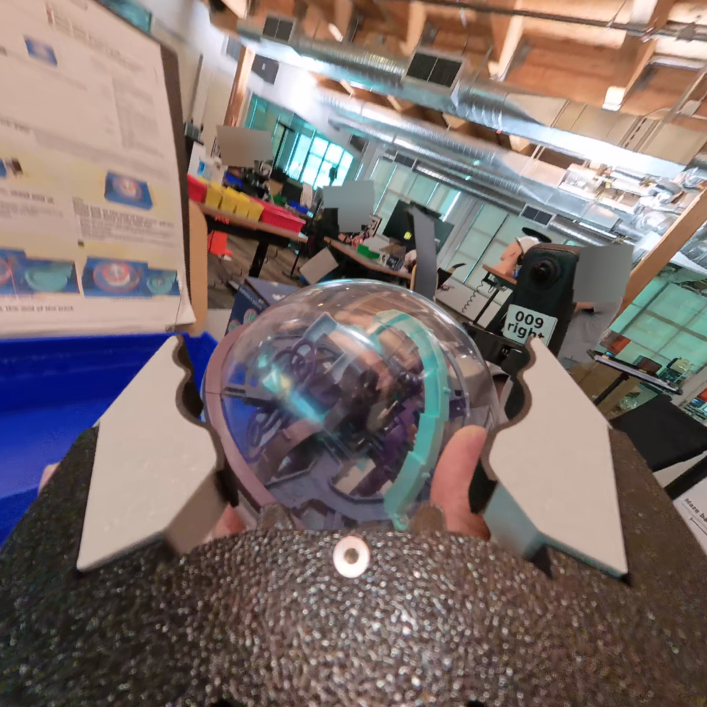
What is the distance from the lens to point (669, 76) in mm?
2763

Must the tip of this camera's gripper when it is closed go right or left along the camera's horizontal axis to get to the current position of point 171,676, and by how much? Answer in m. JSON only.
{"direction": "left", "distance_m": 0.024}

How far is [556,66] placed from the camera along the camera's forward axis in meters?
3.21

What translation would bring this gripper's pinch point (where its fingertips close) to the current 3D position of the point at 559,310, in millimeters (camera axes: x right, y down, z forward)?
(160, -19, 78)

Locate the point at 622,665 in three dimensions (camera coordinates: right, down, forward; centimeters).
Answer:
(3.7, 4.3, 4.1)

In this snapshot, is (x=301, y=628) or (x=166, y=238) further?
(x=166, y=238)

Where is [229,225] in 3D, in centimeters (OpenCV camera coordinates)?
(-82.1, -85.0, 196.5)

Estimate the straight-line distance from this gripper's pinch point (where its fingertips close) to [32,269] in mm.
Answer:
454

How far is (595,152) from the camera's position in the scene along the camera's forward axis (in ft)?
9.37

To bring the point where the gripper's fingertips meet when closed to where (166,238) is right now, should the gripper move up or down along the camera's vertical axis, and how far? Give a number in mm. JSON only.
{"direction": "up", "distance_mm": 173}

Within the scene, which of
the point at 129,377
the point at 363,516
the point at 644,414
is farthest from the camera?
the point at 644,414

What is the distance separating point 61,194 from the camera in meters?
0.38

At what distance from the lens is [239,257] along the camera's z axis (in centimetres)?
382.1

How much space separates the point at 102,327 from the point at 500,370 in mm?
501

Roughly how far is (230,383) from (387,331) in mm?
80

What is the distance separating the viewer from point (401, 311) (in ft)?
0.52

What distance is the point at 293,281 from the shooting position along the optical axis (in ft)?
13.17

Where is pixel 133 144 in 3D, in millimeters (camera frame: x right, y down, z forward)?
(-321, -304, 433)

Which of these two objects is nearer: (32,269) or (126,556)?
(126,556)

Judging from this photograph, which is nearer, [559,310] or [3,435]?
[559,310]

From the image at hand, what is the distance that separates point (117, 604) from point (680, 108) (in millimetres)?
4319

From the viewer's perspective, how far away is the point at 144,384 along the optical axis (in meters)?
0.09

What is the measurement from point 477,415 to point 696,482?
0.69 meters

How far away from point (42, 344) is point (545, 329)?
54.9cm

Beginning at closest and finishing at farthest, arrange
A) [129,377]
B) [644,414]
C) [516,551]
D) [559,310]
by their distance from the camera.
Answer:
[516,551]
[559,310]
[129,377]
[644,414]

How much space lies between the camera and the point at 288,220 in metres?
2.24

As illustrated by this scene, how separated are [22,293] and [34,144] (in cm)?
17.7
